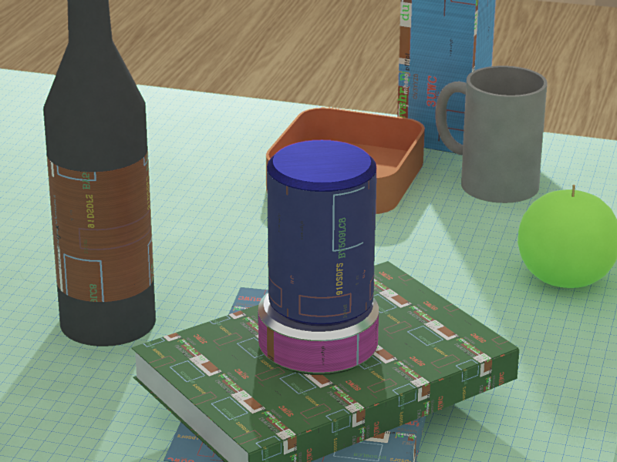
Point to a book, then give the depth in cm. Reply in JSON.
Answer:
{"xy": [330, 408], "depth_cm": 110.1}

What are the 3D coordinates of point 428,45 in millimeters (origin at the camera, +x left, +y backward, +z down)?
(-113, -1546, -174)

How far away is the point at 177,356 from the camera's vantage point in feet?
3.801

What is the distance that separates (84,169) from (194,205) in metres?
0.292

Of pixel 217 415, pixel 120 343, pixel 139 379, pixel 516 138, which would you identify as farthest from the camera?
pixel 516 138

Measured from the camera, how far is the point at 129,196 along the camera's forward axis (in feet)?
4.012

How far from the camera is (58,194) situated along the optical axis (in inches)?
48.17

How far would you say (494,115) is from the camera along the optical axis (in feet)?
4.771

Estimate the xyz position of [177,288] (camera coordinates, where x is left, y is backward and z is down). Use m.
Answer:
(0.108, -1.353, 0.047)

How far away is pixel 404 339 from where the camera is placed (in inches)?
46.40

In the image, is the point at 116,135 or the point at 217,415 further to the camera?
the point at 116,135

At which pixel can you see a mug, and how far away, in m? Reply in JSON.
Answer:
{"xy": [498, 132], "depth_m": 1.460}

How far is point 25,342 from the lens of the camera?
1.277 metres

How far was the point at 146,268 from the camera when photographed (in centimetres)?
126.5

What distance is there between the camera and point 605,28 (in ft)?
11.863

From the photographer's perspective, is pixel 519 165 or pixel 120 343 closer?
pixel 120 343

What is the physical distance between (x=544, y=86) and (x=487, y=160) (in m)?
0.083

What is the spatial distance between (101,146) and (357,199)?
0.216 meters

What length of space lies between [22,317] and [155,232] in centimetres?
17.3
